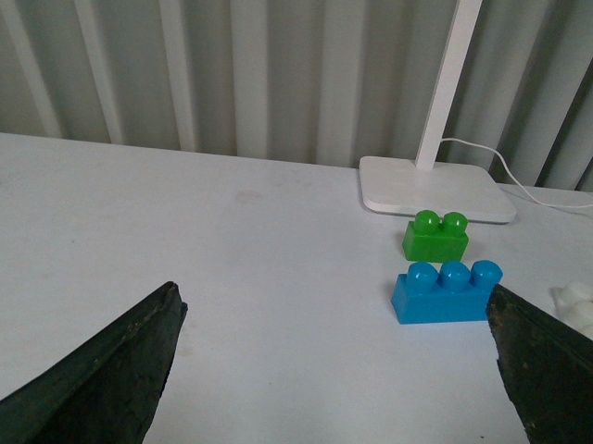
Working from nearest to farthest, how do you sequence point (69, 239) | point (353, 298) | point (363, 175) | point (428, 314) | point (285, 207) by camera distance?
point (428, 314) < point (353, 298) < point (69, 239) < point (285, 207) < point (363, 175)

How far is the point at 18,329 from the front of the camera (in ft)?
1.069

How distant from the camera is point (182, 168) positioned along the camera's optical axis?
60.7cm

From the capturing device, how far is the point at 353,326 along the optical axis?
0.347 meters

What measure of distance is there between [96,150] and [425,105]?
57.3 cm

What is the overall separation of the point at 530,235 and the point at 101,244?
546mm

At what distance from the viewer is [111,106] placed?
653mm

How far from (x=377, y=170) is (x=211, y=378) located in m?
0.417

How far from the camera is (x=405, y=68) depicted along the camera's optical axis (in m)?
0.605

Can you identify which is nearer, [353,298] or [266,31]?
[353,298]

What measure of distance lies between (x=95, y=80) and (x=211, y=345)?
0.547m

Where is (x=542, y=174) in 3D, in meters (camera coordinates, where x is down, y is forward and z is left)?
(-0.094, 0.646, -0.435)

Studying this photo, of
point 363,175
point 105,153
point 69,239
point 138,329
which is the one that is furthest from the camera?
point 105,153

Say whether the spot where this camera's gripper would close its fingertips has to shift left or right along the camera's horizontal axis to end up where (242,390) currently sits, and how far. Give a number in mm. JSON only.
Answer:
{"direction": "left", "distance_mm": 52}

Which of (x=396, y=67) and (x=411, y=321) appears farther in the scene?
(x=396, y=67)

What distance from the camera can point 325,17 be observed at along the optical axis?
55.8cm

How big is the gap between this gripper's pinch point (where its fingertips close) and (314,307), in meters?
0.270

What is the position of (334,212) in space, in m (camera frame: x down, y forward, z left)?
(-0.021, 0.518, -0.053)

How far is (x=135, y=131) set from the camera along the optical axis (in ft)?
2.301

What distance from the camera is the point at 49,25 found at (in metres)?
0.612

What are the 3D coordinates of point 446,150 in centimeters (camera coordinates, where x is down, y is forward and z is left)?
(-13.8, 66.1, -26.9)

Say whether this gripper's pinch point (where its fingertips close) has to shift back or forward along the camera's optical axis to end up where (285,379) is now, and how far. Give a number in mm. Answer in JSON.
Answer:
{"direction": "forward", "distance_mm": 196}

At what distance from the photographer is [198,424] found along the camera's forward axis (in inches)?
10.43

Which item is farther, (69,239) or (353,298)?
(69,239)

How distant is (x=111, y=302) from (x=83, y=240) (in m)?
0.120

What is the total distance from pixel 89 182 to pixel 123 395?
56.4cm

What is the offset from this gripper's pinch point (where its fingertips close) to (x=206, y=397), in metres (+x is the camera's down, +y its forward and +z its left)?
(0.112, 0.180, 0.079)
